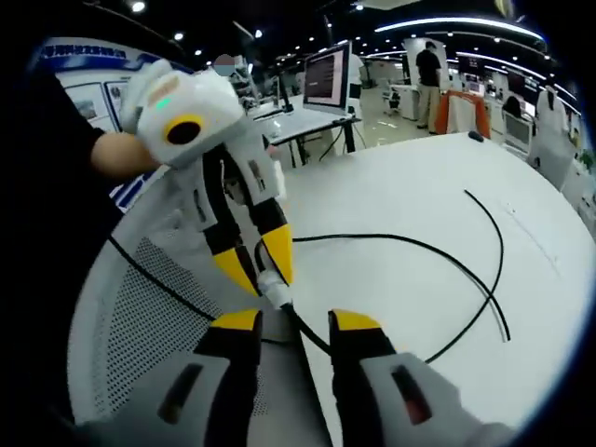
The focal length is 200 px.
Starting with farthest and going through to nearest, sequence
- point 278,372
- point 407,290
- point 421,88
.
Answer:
point 421,88, point 407,290, point 278,372

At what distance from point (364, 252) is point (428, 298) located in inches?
5.43

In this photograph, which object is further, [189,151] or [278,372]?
[278,372]

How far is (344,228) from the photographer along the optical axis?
0.381 m

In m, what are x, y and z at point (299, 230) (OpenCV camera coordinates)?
(0.001, 0.008, 0.405)

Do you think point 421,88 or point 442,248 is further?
point 421,88

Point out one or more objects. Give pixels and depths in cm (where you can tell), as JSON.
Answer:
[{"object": "cable", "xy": [412, 240]}, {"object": "gland", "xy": [273, 284], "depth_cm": 14.3}]

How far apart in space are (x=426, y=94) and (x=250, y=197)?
139.68 inches

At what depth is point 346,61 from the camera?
40.5 cm

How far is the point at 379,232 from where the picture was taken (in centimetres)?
35.2

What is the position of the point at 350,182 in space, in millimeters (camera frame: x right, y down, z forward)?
(138, -118, 502)

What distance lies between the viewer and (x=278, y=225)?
14.2cm

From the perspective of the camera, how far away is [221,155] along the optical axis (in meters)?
0.154

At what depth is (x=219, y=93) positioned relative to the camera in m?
0.090

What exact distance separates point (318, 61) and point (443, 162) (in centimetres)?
57.2

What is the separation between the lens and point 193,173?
139 millimetres

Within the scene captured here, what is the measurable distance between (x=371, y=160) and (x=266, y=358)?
58.9 centimetres

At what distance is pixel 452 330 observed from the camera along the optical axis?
0.183m
